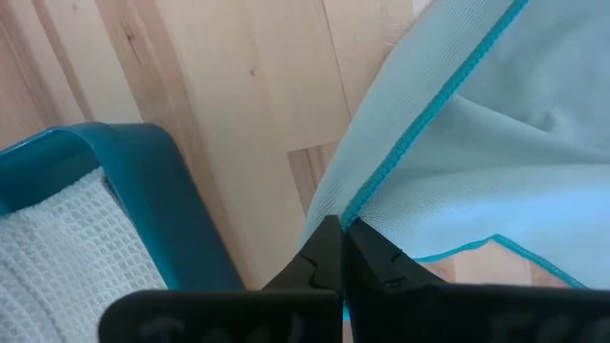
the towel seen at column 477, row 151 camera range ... 16.9 centimetres
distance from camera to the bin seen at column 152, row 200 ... 16.8 centimetres
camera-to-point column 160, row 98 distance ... 19.8 centimetres
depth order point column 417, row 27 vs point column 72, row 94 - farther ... point column 72, row 94
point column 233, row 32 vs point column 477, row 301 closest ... point column 477, row 301
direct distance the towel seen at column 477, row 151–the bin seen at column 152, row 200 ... 17.9 centimetres
